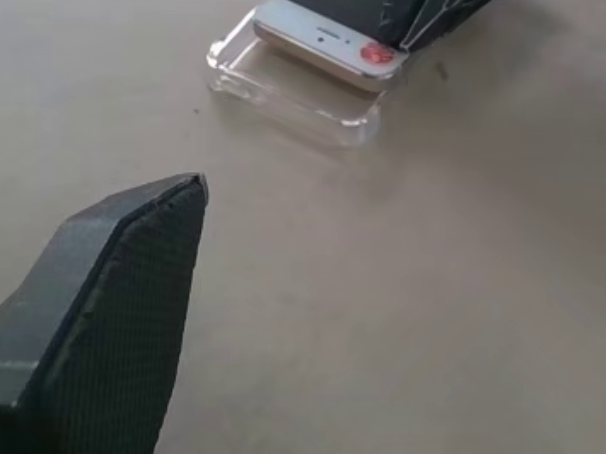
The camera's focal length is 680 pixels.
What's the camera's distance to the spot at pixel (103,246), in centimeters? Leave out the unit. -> 7.3
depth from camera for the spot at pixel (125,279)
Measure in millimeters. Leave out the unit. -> 74
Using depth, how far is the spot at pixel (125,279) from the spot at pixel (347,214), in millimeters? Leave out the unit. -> 112
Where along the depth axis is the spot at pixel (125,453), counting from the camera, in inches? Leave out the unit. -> 2.9
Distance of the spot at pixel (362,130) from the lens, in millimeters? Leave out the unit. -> 201
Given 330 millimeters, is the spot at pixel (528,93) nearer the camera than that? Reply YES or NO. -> YES.
